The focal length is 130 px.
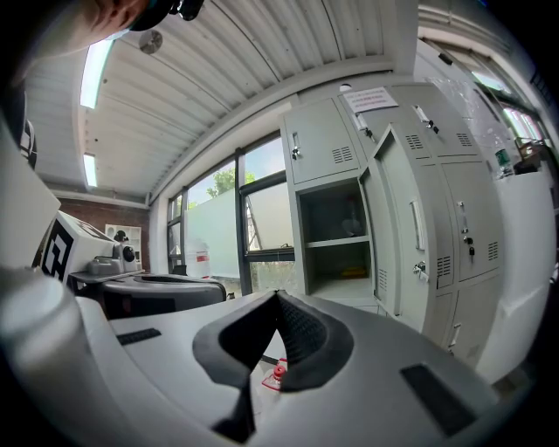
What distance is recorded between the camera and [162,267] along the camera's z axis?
249.4cm

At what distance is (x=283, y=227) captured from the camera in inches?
57.33

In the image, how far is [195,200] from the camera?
229.7cm

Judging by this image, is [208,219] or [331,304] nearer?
[331,304]

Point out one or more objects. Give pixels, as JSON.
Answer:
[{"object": "open door", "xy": [405, 236]}]

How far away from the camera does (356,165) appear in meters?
0.410

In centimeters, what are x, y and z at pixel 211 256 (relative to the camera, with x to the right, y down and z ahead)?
(-106.7, 49.0, 195.2)

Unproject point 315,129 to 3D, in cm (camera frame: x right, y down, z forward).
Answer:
(16.2, -41.9, 49.1)

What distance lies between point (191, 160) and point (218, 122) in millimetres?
837

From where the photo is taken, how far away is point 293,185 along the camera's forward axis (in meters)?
0.520

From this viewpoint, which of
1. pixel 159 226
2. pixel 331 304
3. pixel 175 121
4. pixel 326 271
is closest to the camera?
pixel 331 304

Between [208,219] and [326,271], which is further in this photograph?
[208,219]

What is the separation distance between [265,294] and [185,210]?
3.052 m

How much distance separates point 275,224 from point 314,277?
93.5cm

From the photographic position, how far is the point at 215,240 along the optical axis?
1.916 m

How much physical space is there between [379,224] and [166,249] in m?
3.912

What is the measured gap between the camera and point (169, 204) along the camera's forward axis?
2.848 meters

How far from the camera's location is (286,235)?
1.437m
